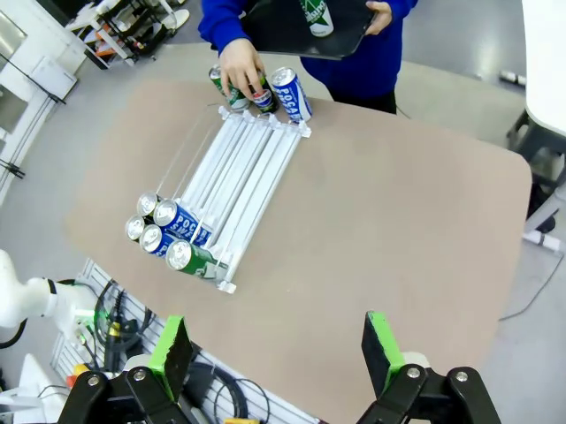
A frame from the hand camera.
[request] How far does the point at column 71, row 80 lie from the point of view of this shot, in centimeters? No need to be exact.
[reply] 301 cm
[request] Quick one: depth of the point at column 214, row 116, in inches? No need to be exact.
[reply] 31 in
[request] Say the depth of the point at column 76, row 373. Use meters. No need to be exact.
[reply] 0.76 m
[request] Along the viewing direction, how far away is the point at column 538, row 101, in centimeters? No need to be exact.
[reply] 53 cm
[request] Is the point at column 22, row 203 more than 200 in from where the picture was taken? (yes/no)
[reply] no
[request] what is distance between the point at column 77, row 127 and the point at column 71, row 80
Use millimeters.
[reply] 944 mm
